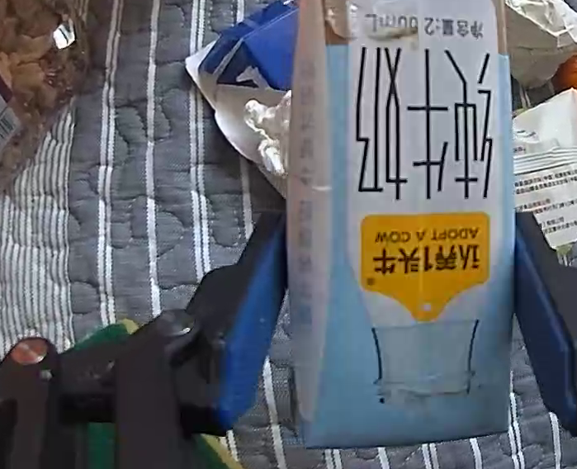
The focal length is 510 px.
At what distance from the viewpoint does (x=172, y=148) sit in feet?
0.719

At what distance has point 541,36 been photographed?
203mm

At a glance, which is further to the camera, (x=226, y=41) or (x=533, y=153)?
(x=226, y=41)

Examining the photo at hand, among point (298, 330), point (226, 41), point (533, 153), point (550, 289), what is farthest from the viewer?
point (226, 41)

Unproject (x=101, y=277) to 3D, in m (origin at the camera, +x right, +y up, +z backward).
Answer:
(-0.080, -0.022, -0.208)

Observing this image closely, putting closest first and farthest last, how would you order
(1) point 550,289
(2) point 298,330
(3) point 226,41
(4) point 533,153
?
(1) point 550,289 → (2) point 298,330 → (4) point 533,153 → (3) point 226,41

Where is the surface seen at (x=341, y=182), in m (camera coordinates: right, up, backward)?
(0.010, 0.010, -0.099)

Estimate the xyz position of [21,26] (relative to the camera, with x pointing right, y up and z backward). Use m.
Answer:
(-0.103, 0.068, -0.160)

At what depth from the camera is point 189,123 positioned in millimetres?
221

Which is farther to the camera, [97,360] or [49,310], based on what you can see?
[49,310]

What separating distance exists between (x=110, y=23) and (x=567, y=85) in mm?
243

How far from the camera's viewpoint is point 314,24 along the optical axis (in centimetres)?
9.8

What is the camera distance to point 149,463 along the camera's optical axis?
0.200 feet

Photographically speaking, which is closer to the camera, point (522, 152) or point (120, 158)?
point (522, 152)

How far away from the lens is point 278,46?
207 millimetres

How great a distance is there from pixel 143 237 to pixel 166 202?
18mm

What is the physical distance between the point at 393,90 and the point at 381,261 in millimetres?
34

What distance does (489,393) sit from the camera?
0.103m

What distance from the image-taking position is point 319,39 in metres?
0.097

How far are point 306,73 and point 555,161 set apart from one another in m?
0.149

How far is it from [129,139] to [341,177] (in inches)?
5.86

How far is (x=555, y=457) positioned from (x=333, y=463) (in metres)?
0.109

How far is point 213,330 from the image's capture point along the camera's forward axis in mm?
85
